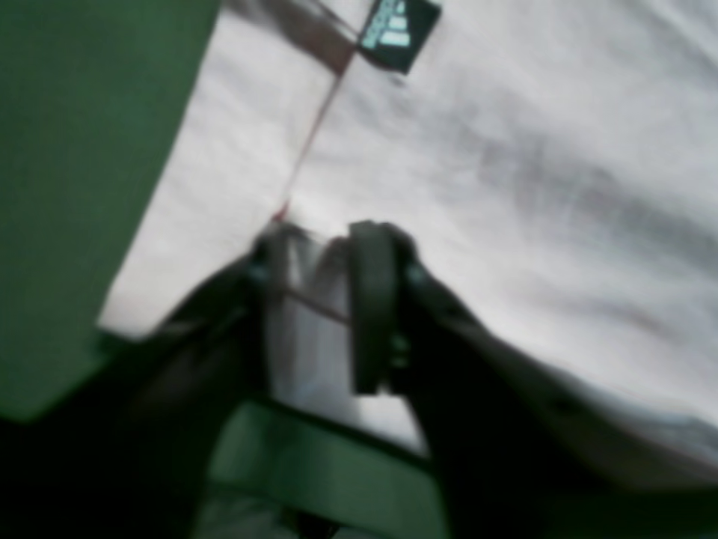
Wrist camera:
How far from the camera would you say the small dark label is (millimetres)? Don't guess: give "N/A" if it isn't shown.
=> 128mm
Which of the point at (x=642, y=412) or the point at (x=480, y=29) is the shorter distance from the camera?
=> the point at (x=480, y=29)
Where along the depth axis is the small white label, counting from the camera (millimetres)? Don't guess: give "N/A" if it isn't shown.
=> N/A
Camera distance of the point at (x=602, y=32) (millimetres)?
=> 141mm
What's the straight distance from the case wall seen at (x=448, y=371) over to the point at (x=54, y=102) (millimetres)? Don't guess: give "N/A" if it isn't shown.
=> N/A
